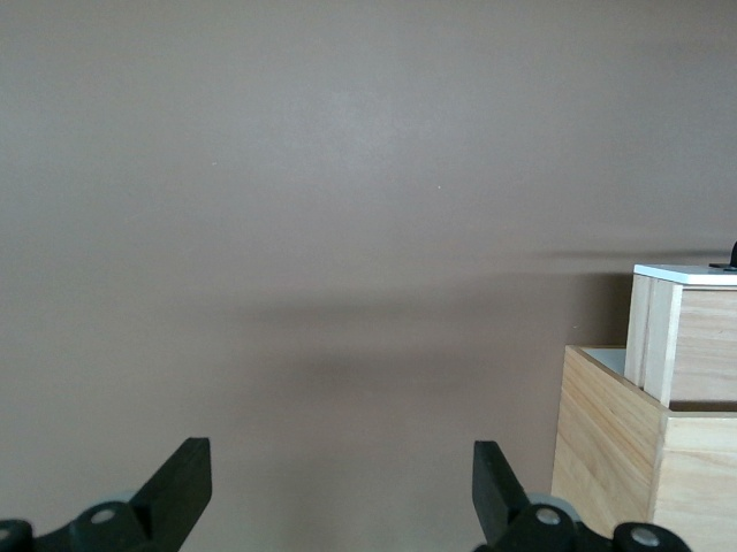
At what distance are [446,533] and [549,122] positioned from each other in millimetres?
569

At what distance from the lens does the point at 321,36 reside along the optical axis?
1.655ft

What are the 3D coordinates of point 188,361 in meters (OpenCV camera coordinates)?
(-0.236, 0.104, 0.571)

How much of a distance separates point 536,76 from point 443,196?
0.570 ft

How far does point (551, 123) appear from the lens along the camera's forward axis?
53.1cm

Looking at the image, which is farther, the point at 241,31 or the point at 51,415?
the point at 51,415

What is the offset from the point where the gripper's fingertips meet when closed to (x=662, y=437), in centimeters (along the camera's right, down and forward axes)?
(26.7, 7.6, 22.7)

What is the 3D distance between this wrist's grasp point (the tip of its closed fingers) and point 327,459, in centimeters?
47.6

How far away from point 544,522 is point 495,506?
0.021 metres

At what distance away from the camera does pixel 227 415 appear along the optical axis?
1.923 feet

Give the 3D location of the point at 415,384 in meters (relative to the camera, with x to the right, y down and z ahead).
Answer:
(0.057, 0.136, 0.587)

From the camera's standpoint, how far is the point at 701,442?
0.387 meters

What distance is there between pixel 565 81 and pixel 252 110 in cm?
37.0

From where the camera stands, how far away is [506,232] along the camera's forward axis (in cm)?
55.4

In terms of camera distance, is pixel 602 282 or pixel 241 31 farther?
pixel 602 282

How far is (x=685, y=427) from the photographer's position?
0.385 meters

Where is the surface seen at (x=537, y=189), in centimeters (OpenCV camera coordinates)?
(20.2, -11.3, 54.6)

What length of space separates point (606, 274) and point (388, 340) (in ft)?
0.957

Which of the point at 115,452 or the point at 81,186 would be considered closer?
the point at 81,186

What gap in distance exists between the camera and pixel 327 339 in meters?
0.571

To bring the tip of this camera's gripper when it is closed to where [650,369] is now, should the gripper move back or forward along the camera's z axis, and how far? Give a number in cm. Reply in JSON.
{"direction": "forward", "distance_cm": 27.1}

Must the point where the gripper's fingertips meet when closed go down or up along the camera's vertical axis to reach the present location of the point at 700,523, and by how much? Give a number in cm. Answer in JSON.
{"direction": "down", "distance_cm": 15.7}

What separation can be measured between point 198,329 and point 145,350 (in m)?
0.075

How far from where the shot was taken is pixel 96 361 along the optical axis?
0.570 metres

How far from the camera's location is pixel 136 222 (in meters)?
0.539
